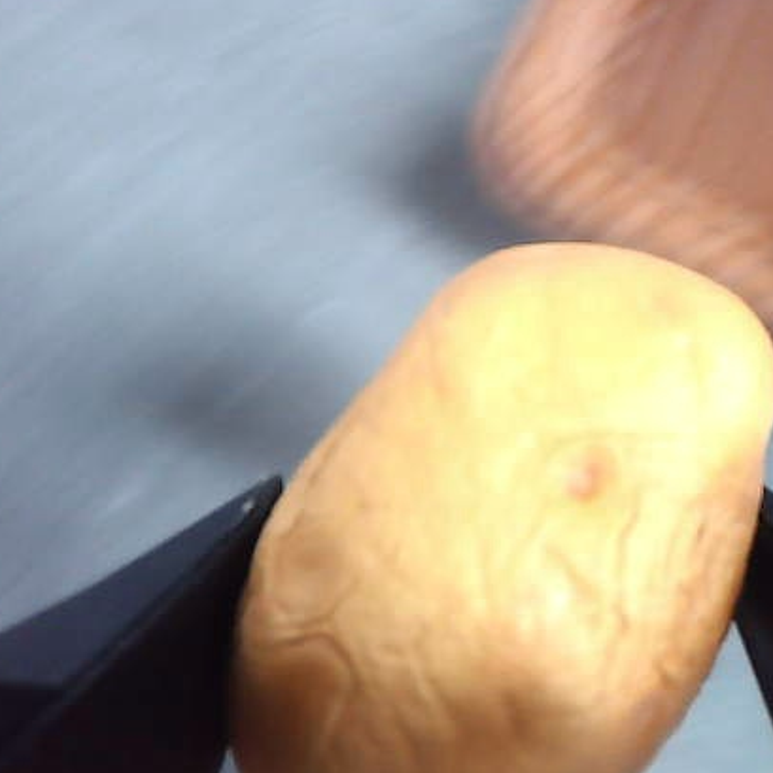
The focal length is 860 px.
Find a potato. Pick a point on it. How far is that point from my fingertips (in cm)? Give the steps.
Where the fingertips would meet: pixel (499, 502), depth ≈ 13.3 cm
Potato: pixel (515, 518), depth ≈ 8.8 cm
Ahead = object depth - fingertip depth = 8.8 - 13.3 = -4.5 cm
Right of the fingertips ≈ 0.2 cm
Down from the fingertips ≈ -0.7 cm
Distance = √(ahead² + right² + down²) = √((-4.5)² + 0.2² + (-0.7)²) = 4.6 cm
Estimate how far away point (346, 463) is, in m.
0.098
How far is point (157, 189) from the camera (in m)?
0.430
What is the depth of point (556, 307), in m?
0.102
